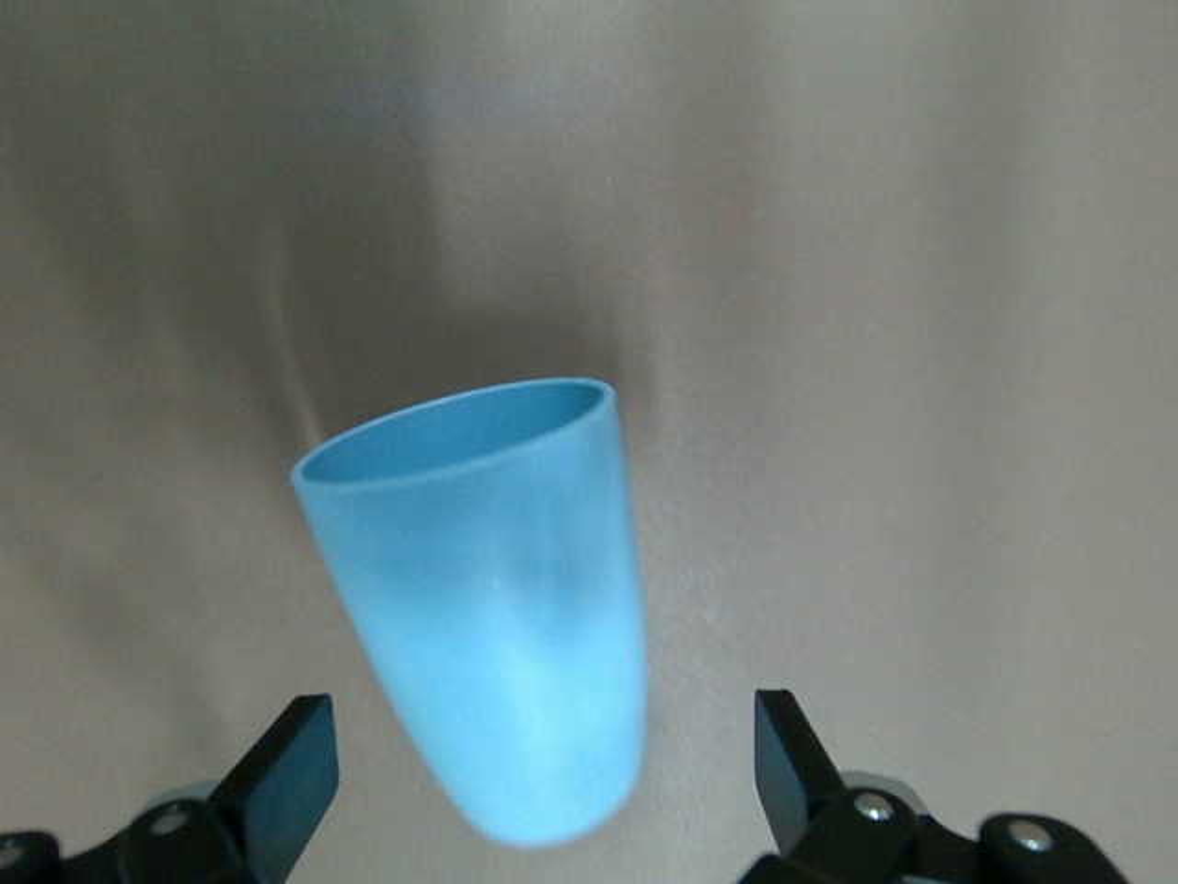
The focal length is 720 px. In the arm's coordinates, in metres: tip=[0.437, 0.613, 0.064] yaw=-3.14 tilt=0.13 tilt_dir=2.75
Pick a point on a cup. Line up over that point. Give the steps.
Cup: at (468, 514)
Where the gripper would land: (546, 704)
Error right in the picture ≈ -0.015 m
Error up in the picture ≈ 0.050 m
Picture right, in the arm's axes = (cos(yaw), sin(yaw)) = (cos(-3.14), sin(-3.14)) = (-1.000, -0.002)
Picture up, in the arm's axes = (-sin(yaw), cos(yaw)) = (0.002, -1.000)
Move = error right × picture right + error up × picture up = -0.015 × (-1.000, -0.002) + 0.050 × (0.002, -1.000) = (0.015, -0.050) m
Target = tip + move = (0.437, 0.613) + (0.015, -0.050) = (0.452, 0.563) m
Length of the move = √(0.015² + (-0.050)²) = 0.052 m
Lined up before the move (within 0.02 m)? 0.052 ≥ 0.02, so no
